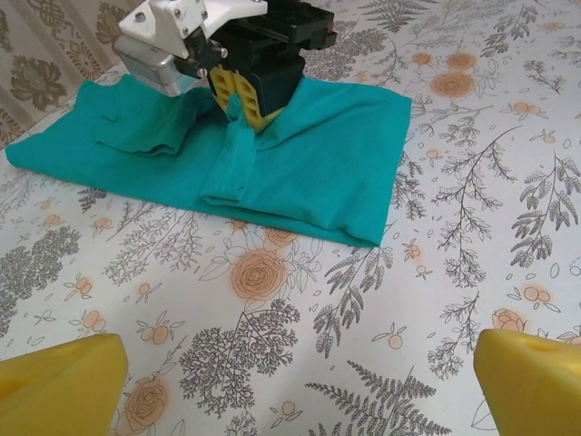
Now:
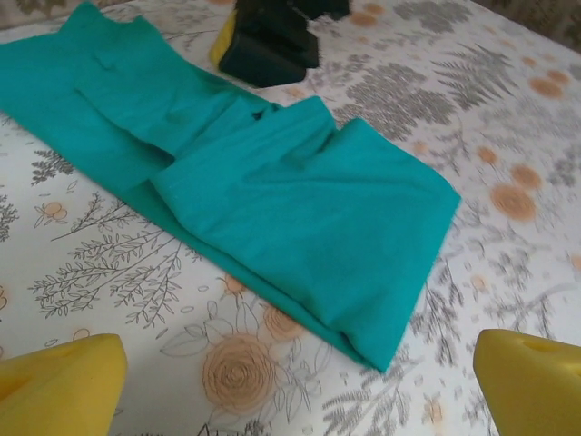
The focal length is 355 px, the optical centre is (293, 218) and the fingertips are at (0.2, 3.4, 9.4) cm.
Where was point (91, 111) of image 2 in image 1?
[112, 151]
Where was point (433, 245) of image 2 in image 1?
[394, 140]
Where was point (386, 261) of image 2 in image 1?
[357, 163]
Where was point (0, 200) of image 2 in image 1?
[67, 229]
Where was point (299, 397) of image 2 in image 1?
[305, 275]
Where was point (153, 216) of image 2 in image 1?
[170, 201]
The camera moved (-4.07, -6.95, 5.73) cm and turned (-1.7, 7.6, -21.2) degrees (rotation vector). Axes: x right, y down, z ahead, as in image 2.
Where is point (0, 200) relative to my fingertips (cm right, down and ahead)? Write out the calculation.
Match in image 1: (67, 229)
Lens distortion: small
With the camera's turn undone = (67, 229) rotated by (1.7, -7.6, 21.2) degrees = (9, 119)
Disparity in y = 119 − 200 = -81 px
Pixels from centre = 119 − 218 = -99 px
Depth = (focal length × move down − pixels from centre × move ahead) ÷ disparity = (355 × (-6.95) − (-99) × 5.73) ÷ (-81) = (-2467.25 − (-567.27)) ÷ (-81) = -1899.98 ÷ (-81) = 23.5 cm
Right of the camera ≈ -19.7 cm
Down from the camera ≈ -1.2 cm
Offset = (right, down, depth) − fingertips = (-19.7, -1.2, 23.5) − (0.2, 3.4, 9.4) = (-19.9, -4.6, 14.1) cm
Between the fingers? no
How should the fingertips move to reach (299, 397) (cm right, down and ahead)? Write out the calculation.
Match in image 1: (305, 275)
Lens distortion: small
With the camera's turn undone = (305, 275) rotated by (1.7, -7.6, 21.2) degrees = (239, 257)
Disparity in y = 257 − 397 = -140 px
Pixels from centre = 257 − 218 = 39 px
Depth = (focal length × move down − pixels from centre × move ahead) ÷ disparity = (355 × (-6.95) − 39 × 5.73) ÷ (-140) = (-2467.25 − 223.47) ÷ (-140) = -2690.72 ÷ (-140) = 19.2 cm
Right of the camera = (x − centre x) × depth ÷ focal length = (299 − 293) × 19.2 ÷ 355 = 0.3 cm
Down from the camera = (y − centre y) × depth ÷ focal length = (397 − 218) × 19.2 ÷ 355 = 9.7 cm
Offset = (right, down, depth) − fingertips = (0.3, 9.7, 19.2) − (0.2, 3.4, 9.4) = (0.1, 6.3, 9.8) cm
Between the fingers? no
